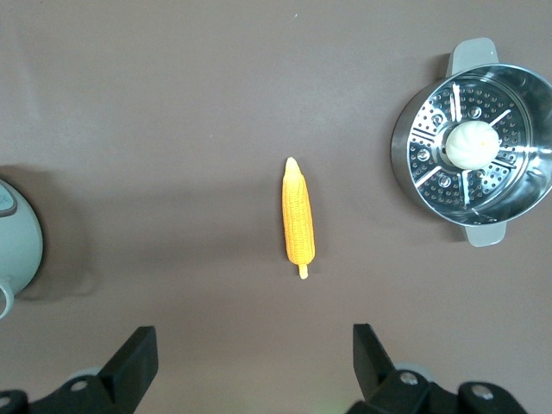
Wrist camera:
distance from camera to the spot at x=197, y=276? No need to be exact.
The camera is 0.62 m from the spot at x=197, y=276.
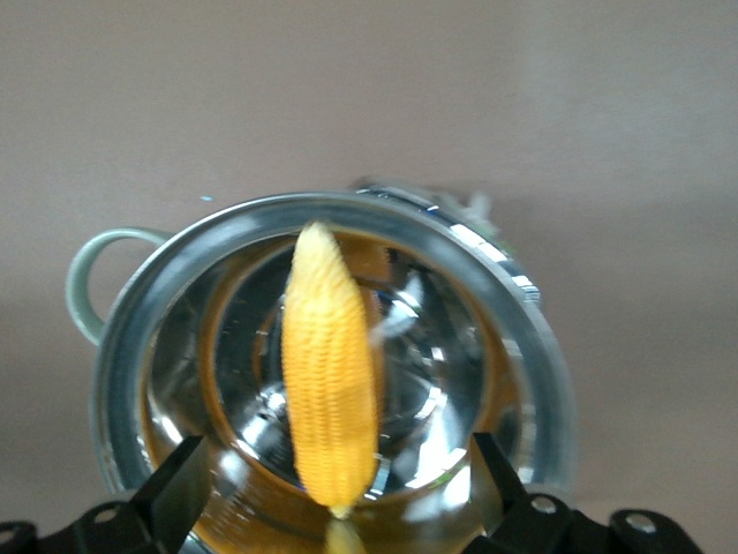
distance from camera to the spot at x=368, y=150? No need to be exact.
The camera is 0.32 m from the spot at x=368, y=150.
